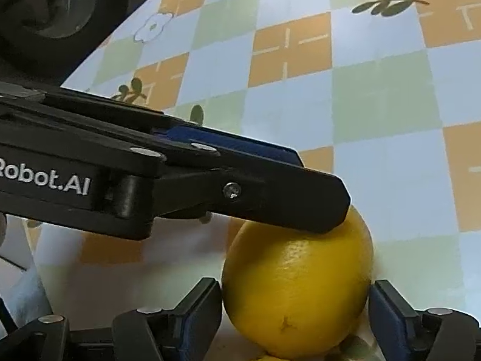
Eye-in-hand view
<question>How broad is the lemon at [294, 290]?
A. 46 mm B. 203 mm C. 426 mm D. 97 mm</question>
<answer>A</answer>
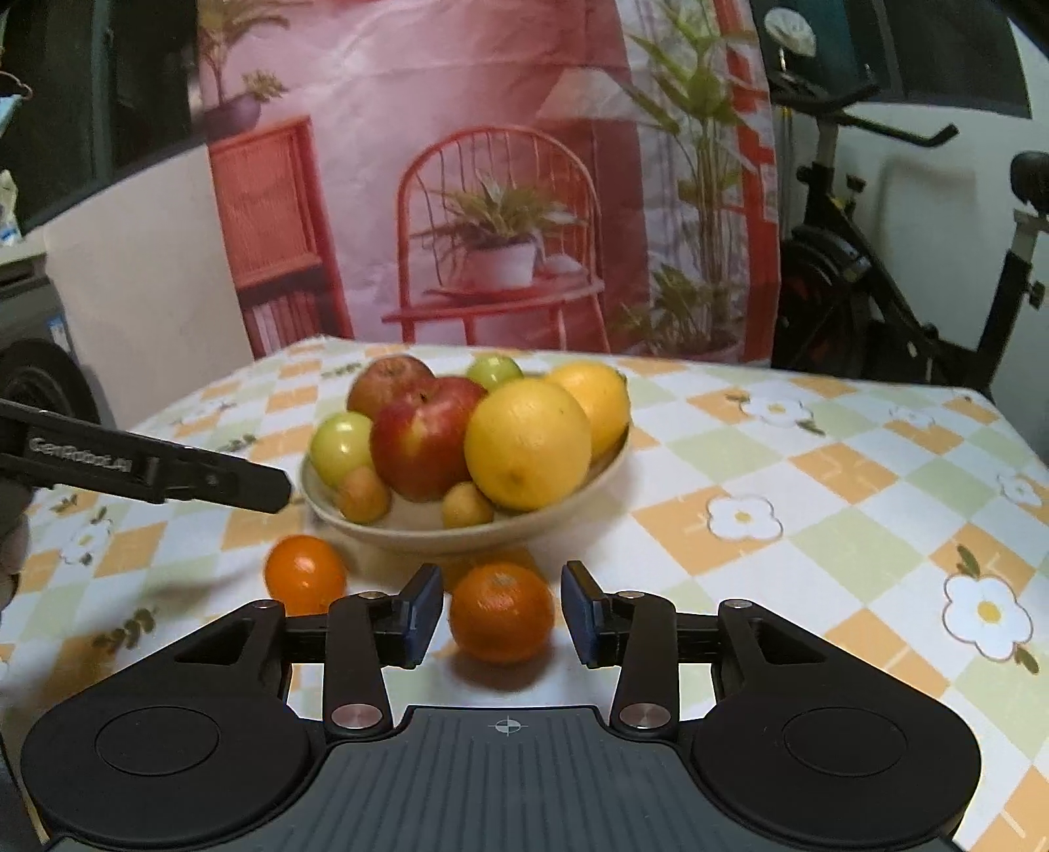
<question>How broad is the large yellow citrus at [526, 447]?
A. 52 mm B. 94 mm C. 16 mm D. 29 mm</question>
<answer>A</answer>
